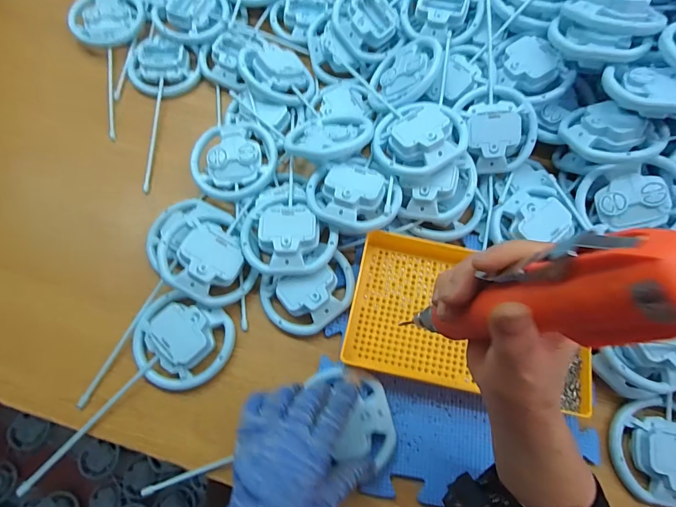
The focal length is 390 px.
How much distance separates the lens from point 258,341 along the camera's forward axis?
42.4 centimetres

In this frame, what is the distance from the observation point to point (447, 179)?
43.0cm

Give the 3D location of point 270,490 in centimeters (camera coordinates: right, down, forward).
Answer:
(-5.2, 18.2, 29.1)

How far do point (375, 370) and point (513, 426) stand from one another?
0.559 ft

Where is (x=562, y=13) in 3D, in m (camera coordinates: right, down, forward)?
(0.263, -0.280, 0.456)

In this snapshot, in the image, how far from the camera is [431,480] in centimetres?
36.8

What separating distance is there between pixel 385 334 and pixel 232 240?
0.643ft

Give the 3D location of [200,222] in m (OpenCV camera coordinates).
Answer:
(-0.151, -0.033, 0.426)

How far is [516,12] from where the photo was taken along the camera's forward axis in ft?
1.571

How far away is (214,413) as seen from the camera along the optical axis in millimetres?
405

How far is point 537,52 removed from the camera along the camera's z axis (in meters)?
0.467

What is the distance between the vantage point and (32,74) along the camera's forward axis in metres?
0.746

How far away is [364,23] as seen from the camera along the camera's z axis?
521 mm

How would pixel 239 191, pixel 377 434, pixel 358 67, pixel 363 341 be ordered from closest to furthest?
pixel 377 434 < pixel 363 341 < pixel 239 191 < pixel 358 67

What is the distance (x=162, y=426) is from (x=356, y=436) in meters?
0.205

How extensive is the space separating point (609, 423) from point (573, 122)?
13.38 inches

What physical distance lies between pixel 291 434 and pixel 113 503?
1.036 m

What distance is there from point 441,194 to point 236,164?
0.246 meters

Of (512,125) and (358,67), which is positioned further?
(358,67)

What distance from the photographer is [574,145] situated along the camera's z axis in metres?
0.437

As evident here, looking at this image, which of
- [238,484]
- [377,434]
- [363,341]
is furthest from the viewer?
[363,341]

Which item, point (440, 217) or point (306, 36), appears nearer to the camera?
point (440, 217)

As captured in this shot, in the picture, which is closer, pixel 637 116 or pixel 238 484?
pixel 238 484
